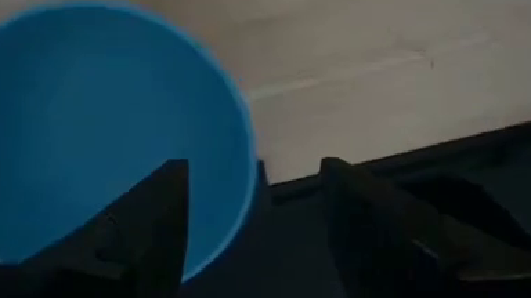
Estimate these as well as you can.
hand lined up w/ the blue bowl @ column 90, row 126 to within 40 mm? True or false?
Answer: false
How far should the end effector advance along its axis to be level with the blue bowl (mm)?
Answer: about 134 mm
